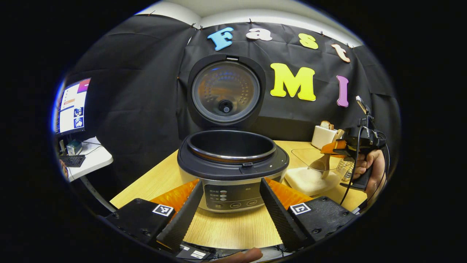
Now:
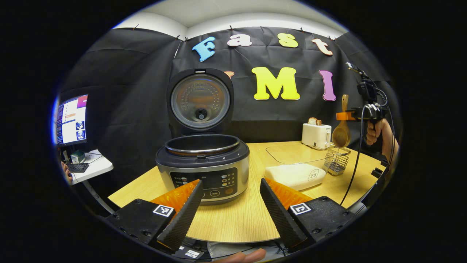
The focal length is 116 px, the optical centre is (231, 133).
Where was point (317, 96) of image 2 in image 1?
[332, 100]
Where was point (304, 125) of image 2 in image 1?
[316, 127]
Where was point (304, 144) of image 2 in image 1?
[313, 146]
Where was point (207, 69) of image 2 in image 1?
[240, 58]
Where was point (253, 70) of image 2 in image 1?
[272, 65]
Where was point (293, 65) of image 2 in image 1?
[312, 66]
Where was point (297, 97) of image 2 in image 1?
[313, 98]
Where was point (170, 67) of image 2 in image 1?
[182, 53]
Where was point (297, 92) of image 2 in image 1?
[313, 94]
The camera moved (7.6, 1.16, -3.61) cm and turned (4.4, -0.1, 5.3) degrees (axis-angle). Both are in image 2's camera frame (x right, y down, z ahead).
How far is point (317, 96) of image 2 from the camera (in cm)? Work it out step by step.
In image 1: (332, 100)
Lens distortion: too large to triangulate
Depth by eye ≈ 62.2 cm
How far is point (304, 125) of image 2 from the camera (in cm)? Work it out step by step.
In image 1: (316, 127)
Lens distortion: too large to triangulate
Depth by eye ≈ 64.3 cm
